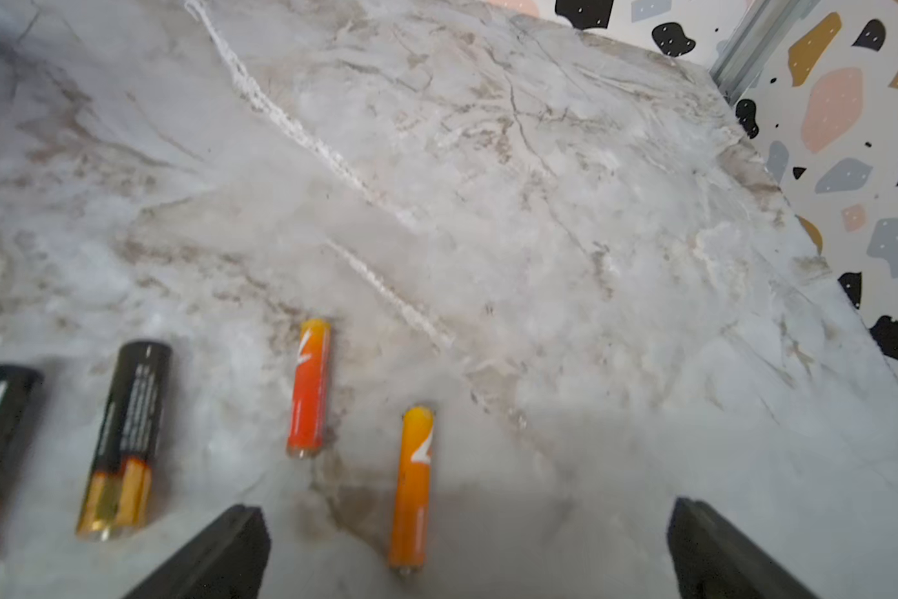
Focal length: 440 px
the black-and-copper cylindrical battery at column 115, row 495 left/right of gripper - Left.
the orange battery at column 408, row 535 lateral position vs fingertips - Left 1.9 cm.
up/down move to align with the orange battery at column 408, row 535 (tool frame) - Down 3.1 cm.
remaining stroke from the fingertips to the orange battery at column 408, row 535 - 1.9 cm.
